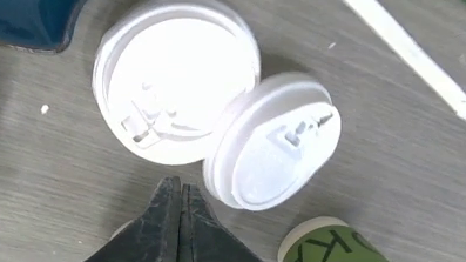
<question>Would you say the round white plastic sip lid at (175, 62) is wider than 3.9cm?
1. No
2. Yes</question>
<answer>2</answer>
